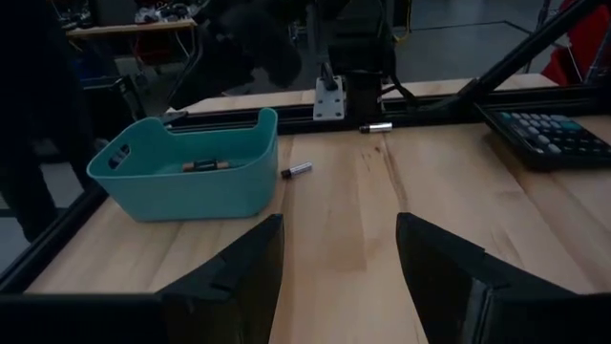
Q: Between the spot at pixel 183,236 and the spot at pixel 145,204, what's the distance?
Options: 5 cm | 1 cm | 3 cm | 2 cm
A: 5 cm
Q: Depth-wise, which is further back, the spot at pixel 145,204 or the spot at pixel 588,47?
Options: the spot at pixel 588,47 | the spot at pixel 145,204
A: the spot at pixel 588,47
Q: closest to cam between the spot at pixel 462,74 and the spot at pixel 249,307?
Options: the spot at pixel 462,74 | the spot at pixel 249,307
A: the spot at pixel 249,307
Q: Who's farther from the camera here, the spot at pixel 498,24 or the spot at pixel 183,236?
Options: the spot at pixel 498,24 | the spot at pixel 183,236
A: the spot at pixel 498,24
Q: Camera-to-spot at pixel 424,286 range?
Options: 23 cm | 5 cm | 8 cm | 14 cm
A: 8 cm
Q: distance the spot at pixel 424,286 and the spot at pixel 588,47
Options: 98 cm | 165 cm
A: 165 cm
